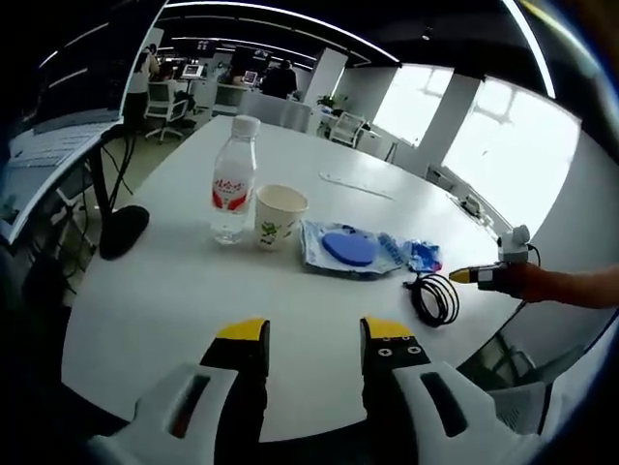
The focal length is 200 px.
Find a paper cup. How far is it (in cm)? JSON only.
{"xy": [280, 214], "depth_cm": 25.6}
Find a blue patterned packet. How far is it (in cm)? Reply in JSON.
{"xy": [423, 254], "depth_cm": 44.7}
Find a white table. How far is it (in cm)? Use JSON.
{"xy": [174, 300], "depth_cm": 18.3}
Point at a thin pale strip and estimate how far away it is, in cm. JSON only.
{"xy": [358, 184], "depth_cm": 68.5}
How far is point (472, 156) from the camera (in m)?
2.11
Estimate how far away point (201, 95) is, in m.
3.46
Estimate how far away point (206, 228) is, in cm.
28.7
